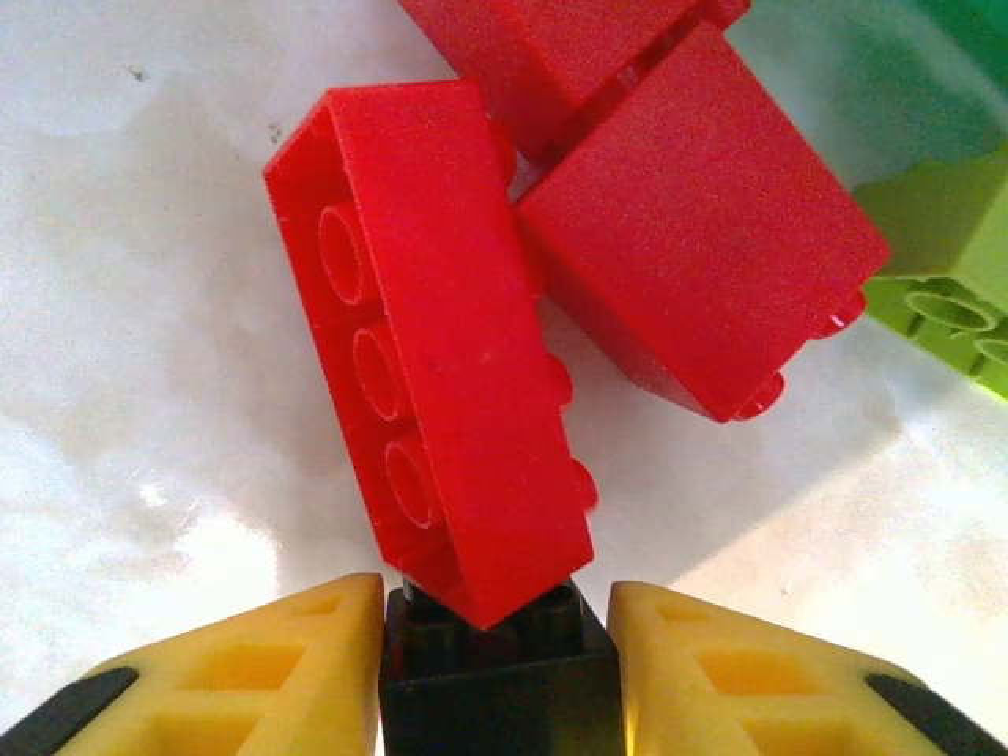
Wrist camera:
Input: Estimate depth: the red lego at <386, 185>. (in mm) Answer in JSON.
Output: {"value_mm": 69}
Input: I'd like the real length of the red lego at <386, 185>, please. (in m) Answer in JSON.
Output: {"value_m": 0.063}
